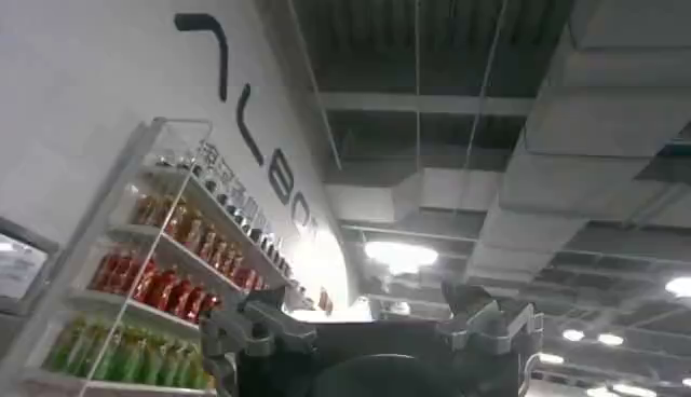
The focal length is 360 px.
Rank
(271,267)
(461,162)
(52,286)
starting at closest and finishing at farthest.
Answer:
(52,286) → (271,267) → (461,162)

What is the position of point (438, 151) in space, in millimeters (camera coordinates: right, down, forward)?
(1180, -715, 4736)

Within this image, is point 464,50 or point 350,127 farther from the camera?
point 350,127

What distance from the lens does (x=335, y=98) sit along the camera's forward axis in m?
4.037

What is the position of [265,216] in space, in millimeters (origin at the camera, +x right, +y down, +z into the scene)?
(-861, 108, 3639)

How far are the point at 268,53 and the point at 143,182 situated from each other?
2.043 metres

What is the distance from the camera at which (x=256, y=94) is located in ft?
10.538

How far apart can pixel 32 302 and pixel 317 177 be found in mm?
4699

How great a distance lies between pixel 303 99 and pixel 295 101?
11.32 inches

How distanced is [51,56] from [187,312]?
1414 millimetres

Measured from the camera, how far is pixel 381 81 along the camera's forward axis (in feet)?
12.511

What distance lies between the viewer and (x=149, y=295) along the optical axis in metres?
1.795

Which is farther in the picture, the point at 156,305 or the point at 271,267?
the point at 271,267

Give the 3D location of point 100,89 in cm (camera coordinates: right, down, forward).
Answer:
(-119.0, -55.7, 169.1)

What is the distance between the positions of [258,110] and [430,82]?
5.659ft

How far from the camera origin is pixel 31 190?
1437 mm

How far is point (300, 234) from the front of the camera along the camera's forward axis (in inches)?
189.17

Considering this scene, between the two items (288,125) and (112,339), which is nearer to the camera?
(112,339)

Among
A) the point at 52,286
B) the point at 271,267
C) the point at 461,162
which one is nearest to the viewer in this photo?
the point at 52,286

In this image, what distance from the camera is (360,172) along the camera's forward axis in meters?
5.415

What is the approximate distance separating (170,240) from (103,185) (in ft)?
1.507

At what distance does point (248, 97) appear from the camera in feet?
10.119

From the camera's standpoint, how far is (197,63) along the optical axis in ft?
7.729
